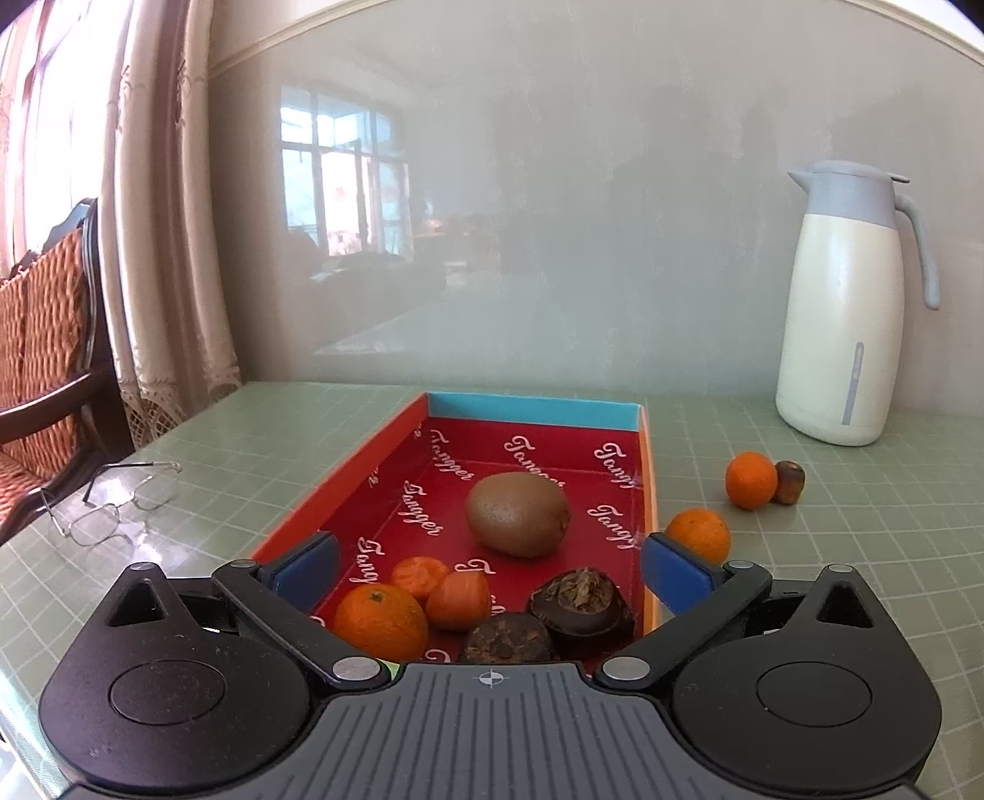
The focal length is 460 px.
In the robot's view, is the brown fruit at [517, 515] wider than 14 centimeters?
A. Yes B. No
B
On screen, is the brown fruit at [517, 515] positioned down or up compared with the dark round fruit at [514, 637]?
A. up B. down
A
